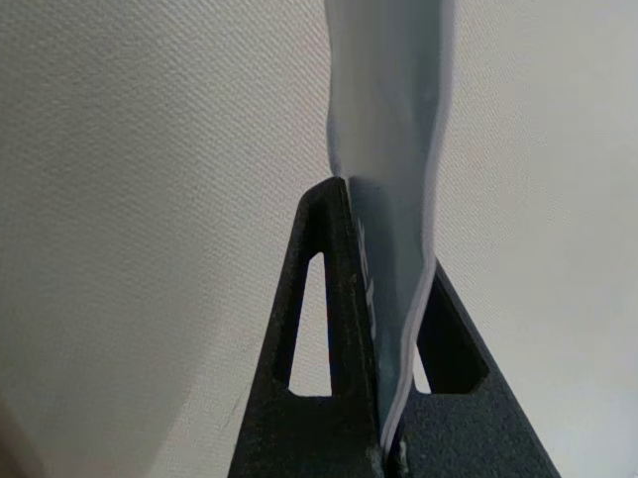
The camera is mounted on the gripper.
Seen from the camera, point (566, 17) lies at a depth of 35.9 centimeters.
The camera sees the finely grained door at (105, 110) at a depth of 18.2 centimeters.
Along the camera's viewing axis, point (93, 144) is 18.3 centimeters out.
